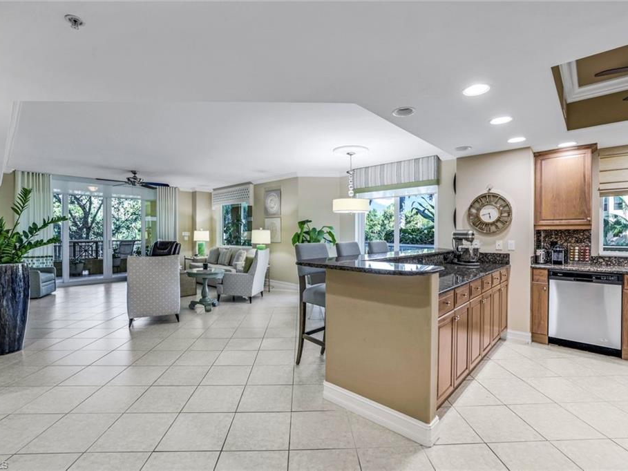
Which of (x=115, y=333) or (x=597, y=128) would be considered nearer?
(x=597, y=128)

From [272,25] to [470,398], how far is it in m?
2.76

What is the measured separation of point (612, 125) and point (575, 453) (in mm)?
2806

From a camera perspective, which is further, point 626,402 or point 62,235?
point 62,235

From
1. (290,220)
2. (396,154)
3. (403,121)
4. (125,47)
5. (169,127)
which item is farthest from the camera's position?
(290,220)

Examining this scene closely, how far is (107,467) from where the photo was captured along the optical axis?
5.17 ft

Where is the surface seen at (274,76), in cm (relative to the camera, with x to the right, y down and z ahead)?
(-25, -102, 194)

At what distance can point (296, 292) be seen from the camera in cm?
618

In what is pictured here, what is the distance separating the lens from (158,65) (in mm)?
1830

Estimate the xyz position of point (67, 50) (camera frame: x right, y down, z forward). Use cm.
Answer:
(-138, -103, 169)

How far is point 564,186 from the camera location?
3.46 meters

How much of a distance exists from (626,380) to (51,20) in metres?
4.64

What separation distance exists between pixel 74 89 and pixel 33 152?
12.7 feet

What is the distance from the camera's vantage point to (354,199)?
438cm

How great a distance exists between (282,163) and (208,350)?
3.50 metres

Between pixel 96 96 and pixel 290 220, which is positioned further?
pixel 290 220

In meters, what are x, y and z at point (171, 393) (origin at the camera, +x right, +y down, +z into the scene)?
(-1.09, 1.21, 2.32)

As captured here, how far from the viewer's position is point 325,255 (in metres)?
3.21

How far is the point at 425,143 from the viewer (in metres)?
4.34

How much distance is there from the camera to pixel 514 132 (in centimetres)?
296

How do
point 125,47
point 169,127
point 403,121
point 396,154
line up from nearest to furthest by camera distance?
point 125,47 → point 403,121 → point 169,127 → point 396,154

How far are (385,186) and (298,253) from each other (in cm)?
314

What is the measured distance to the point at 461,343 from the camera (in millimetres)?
2283
